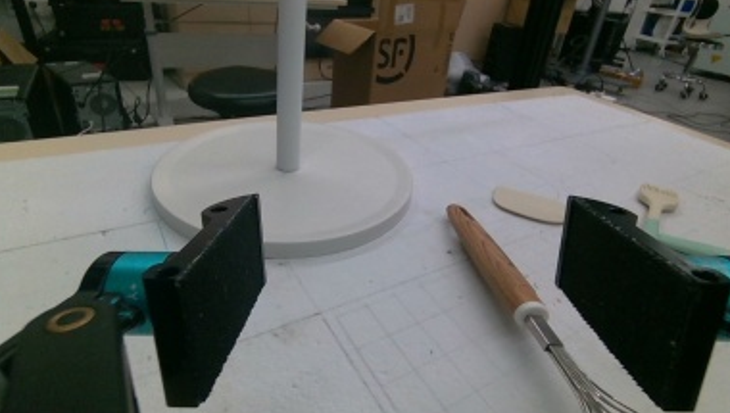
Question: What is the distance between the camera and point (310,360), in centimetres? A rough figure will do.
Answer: 21 centimetres.

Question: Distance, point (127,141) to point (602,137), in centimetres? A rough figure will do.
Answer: 54 centimetres.

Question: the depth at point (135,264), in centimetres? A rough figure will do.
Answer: 8 centimetres.

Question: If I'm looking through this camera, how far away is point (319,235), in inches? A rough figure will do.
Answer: 11 inches.

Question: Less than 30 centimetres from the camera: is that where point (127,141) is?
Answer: No.

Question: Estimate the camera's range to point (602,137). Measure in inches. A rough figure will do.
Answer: 20 inches.

